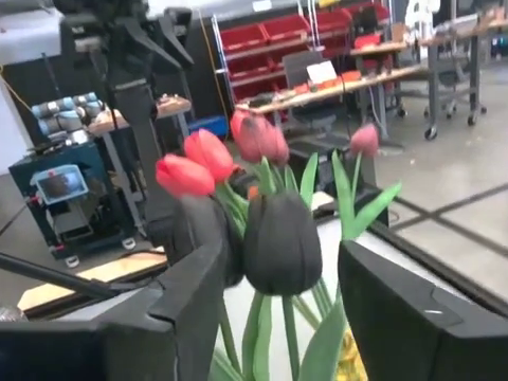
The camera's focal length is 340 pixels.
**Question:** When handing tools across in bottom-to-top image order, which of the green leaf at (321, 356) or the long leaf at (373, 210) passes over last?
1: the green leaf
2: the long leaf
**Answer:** 2

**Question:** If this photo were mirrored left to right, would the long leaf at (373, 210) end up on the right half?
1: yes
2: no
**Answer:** 2

